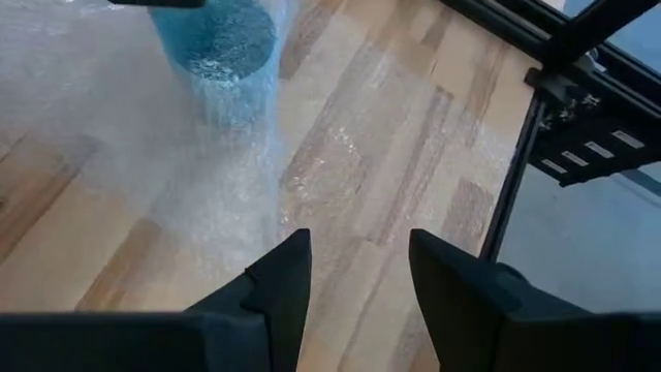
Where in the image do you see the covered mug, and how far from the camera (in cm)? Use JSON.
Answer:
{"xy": [215, 38], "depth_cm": 23.4}

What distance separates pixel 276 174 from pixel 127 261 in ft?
0.50

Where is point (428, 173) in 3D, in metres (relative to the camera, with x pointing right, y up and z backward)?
(0.106, 0.018, -0.374)

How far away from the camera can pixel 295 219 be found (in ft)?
1.08

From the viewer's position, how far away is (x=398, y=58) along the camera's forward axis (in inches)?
16.03

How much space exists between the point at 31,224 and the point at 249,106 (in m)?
0.21

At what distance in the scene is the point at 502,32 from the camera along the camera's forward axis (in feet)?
1.46

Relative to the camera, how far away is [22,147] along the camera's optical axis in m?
0.29

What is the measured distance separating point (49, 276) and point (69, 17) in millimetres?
255

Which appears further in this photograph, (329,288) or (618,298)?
(618,298)

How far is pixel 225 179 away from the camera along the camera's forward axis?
32.6 cm

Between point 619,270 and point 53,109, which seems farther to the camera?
point 619,270

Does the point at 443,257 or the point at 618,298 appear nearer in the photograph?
the point at 443,257

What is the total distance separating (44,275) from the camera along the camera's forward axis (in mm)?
274

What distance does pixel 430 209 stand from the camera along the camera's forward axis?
1.190 ft

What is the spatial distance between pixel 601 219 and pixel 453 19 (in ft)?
4.58

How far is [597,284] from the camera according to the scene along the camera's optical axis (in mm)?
1300

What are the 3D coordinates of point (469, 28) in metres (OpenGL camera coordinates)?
(0.183, 0.215, -0.445)
